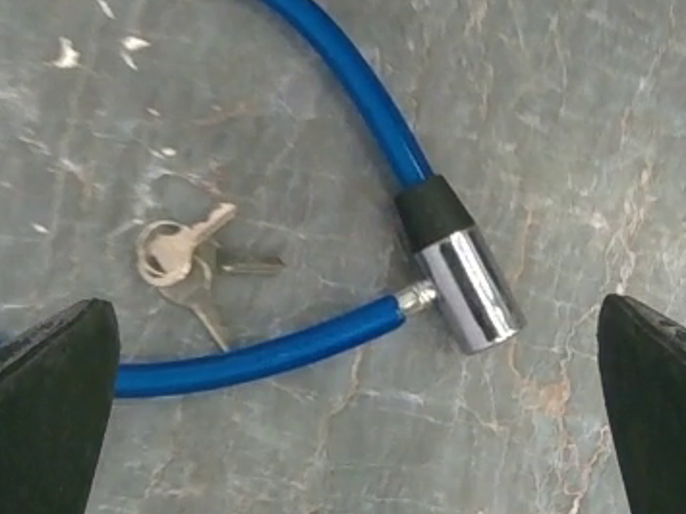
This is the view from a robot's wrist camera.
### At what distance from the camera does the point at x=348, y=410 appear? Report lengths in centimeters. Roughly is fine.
30 centimeters

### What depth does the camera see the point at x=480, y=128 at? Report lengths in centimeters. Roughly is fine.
30 centimeters

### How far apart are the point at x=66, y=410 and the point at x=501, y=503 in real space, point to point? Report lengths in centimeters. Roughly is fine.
21 centimeters

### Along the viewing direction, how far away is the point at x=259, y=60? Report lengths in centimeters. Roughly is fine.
31 centimeters

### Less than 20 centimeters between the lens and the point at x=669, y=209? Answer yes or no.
no

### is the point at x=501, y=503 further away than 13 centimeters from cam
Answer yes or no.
yes

